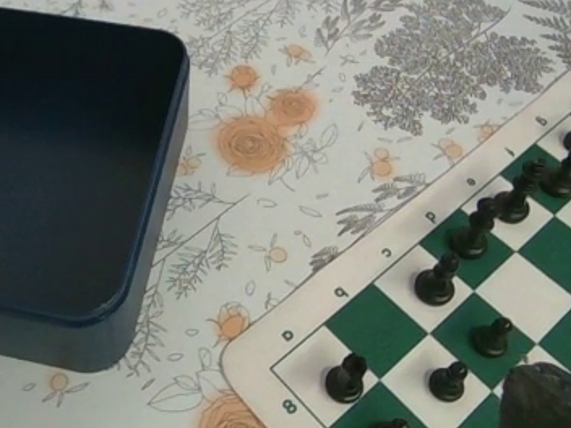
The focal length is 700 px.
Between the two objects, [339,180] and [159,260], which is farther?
[339,180]

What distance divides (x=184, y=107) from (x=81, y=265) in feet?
0.341

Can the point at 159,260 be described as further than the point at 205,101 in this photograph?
No

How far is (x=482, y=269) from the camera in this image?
39.8 centimetres

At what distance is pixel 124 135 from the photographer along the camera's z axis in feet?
1.363

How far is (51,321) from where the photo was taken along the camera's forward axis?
288mm

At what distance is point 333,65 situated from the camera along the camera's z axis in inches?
18.62

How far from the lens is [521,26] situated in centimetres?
51.8

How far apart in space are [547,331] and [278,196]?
5.92 inches

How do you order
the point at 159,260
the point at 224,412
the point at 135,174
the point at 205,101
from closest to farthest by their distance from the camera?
the point at 224,412 < the point at 159,260 < the point at 135,174 < the point at 205,101

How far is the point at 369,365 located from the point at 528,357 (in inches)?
3.07

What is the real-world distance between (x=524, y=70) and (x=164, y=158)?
0.272 metres

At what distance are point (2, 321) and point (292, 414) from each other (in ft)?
0.456

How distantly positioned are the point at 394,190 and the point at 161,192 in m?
0.145

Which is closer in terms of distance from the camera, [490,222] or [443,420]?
[443,420]

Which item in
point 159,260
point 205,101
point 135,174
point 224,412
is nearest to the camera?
point 224,412

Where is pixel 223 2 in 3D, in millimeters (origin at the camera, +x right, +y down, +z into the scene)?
(-45, -153, 498)

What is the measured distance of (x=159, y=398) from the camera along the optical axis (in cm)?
33.2

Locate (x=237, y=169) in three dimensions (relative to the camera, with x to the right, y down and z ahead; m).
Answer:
(-0.029, -0.026, 0.414)

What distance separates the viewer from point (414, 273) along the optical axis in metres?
0.391

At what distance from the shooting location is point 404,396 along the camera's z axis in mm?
351

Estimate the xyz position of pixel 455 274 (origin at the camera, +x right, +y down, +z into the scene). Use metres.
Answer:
(0.086, 0.031, 0.393)

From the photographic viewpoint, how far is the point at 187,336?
1.154ft
